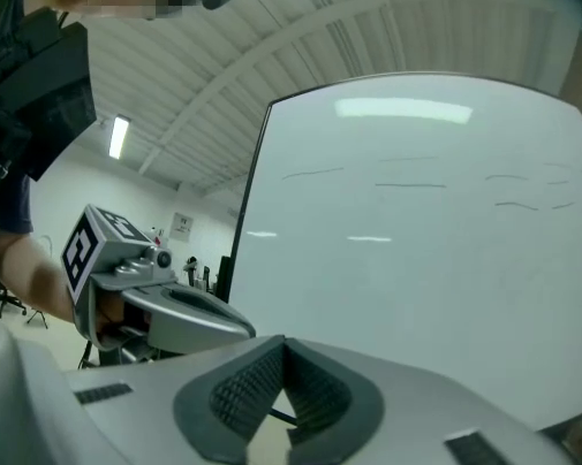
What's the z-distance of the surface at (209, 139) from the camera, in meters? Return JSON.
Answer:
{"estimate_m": 2.28}
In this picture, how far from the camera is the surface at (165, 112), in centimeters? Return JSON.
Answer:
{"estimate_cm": 173}
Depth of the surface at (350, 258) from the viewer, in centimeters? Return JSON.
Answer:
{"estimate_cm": 29}
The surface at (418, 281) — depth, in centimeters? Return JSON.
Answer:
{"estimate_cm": 23}
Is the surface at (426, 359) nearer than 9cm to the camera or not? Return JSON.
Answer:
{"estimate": false}
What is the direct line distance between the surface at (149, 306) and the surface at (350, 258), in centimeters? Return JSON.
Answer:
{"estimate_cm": 28}
